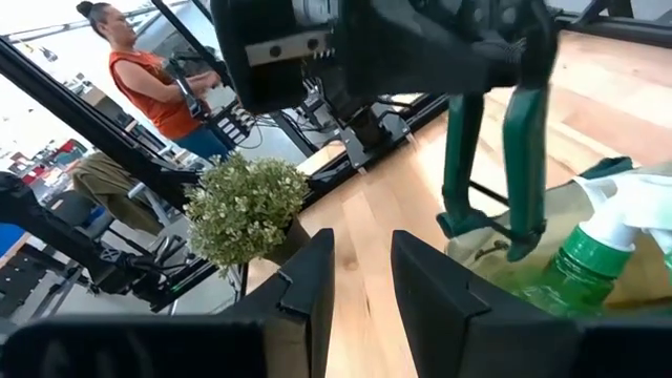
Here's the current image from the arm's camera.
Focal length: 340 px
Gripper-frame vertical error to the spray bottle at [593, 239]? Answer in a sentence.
The gripper's vertical error to the spray bottle at [593, 239], expressed in its own frame, is 3.5cm down.

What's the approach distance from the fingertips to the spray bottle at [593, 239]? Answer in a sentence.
For the fingertips to be even with the spray bottle at [593, 239], the arm must advance 6.5cm.

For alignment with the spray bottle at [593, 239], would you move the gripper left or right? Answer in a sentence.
The side of the gripper that the spray bottle at [593, 239] is on is the right.

